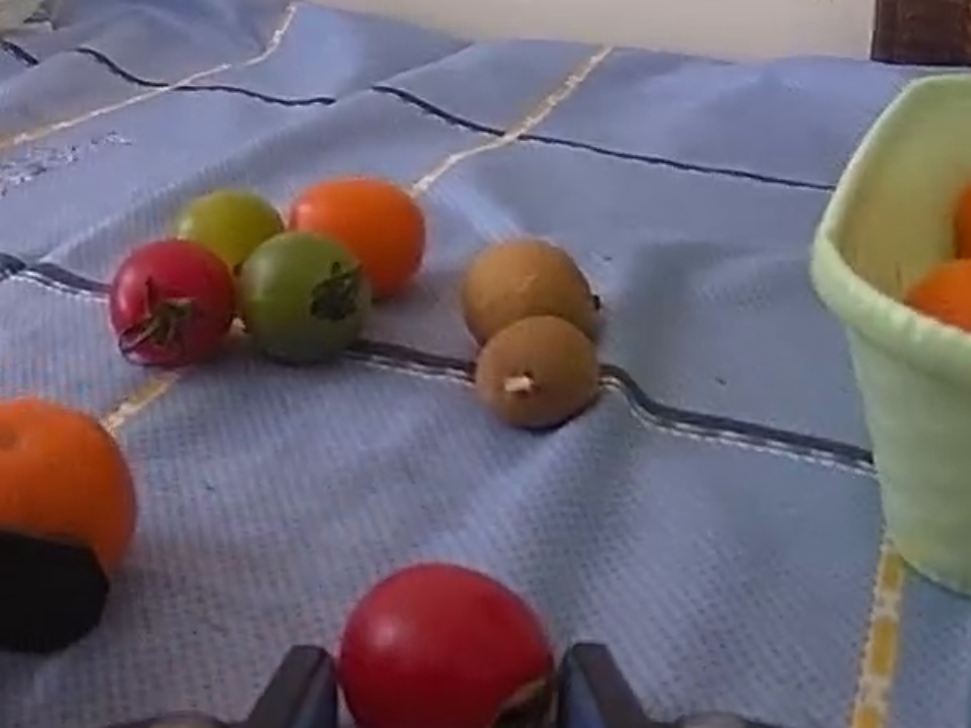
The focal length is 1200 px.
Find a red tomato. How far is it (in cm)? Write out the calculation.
Pixel: (437, 653)
Edges: (363, 599), (498, 719)
Size in pixels = sqrt((498 - 363)**2 + (719 - 599)**2) = 181 px
True size ~ 2.1 cm
Distance from the camera = focal length * true size / size in pixels = 1200 * 2.1 / 181 = 13.9 cm
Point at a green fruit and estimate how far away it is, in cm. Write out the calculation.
Pixel: (304, 293)
Edges: (239, 297), (370, 297)
Size in pixels = 370 - 239 = 131 px
True size ~ 2.8 cm
Distance from the camera = focal length * true size / size in pixels = 1200 * 2.8 / 131 = 25.6 cm
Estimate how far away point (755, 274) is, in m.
0.29
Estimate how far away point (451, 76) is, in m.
0.44
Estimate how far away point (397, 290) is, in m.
0.28
